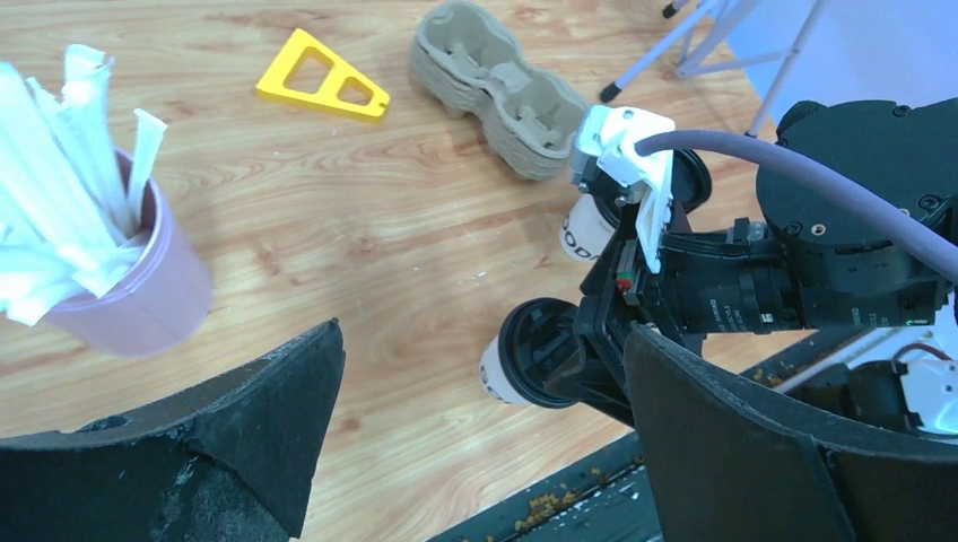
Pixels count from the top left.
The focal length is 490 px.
1. Is the pink tumbler seen at column 148, row 315 on the left or right of the gripper as seen in the photo?
Left.
2. How far forward of the tool tip is the pink tumbler seen at column 148, row 315, along the tool axis (inches)? Round it.
4 inches.
